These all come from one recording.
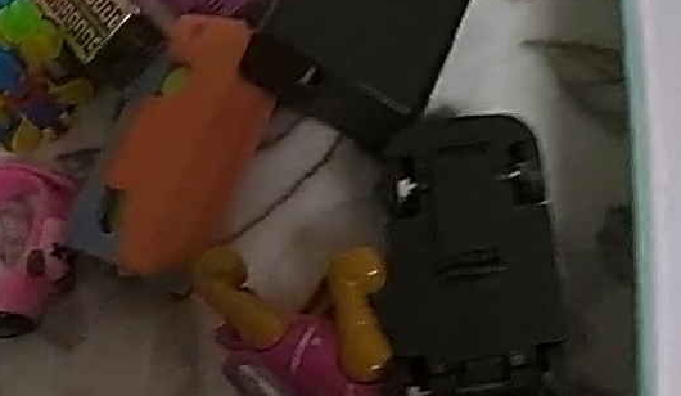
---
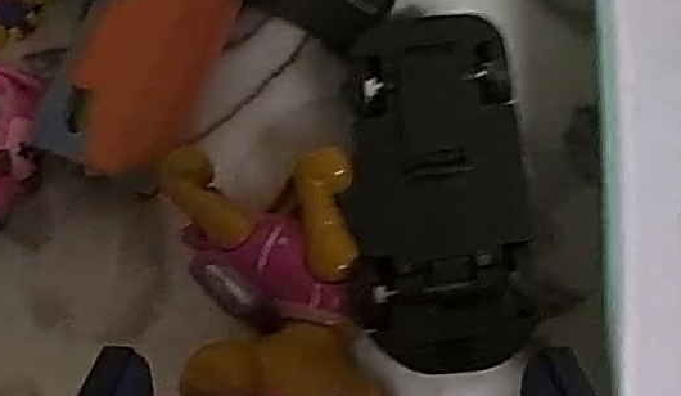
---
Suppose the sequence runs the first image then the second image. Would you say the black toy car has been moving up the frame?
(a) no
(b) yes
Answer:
(b)
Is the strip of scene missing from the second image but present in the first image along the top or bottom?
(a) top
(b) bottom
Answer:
(a)
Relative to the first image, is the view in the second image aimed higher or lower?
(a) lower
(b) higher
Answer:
(a)
